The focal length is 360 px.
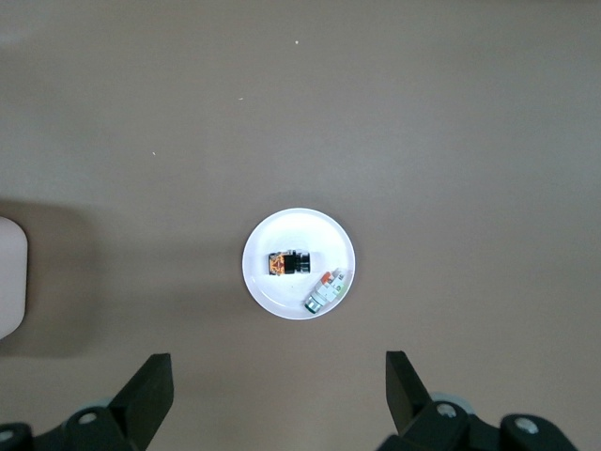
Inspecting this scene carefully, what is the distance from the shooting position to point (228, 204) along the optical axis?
1.978 ft

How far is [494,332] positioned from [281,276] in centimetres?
38.7

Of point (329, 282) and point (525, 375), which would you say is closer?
point (329, 282)

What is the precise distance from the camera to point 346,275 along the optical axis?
603mm

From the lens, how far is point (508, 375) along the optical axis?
2.098 ft

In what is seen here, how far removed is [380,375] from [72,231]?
0.575 meters

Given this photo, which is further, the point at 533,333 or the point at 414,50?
the point at 533,333

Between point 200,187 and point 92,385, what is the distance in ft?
1.265

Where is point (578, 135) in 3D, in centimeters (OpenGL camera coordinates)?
(47.2, 15.6, -61.5)

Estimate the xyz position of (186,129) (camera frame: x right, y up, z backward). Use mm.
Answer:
(-190, 160, -592)

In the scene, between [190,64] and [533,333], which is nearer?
[190,64]

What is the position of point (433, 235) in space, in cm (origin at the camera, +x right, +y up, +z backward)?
(22.2, -1.4, -61.8)

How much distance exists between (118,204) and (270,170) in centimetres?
25.7

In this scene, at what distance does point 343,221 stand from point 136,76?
0.411 m

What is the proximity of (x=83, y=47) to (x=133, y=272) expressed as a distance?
0.371 m

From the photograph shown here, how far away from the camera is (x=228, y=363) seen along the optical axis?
0.620 m

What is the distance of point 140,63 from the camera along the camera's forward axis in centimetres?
58.2

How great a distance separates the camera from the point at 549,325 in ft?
2.086

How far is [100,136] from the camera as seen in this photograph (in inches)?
23.13

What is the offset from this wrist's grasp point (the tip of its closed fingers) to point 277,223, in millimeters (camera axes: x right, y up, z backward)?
(-31, 66, -438)

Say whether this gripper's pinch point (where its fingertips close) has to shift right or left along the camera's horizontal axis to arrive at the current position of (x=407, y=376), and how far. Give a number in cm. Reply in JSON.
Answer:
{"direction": "right", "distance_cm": 4.7}

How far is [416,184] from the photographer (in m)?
0.611

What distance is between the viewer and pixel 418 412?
0.111 meters

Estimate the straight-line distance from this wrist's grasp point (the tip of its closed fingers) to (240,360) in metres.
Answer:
0.496

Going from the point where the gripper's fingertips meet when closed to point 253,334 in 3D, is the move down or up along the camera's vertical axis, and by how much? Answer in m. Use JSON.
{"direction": "down", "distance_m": 0.123}
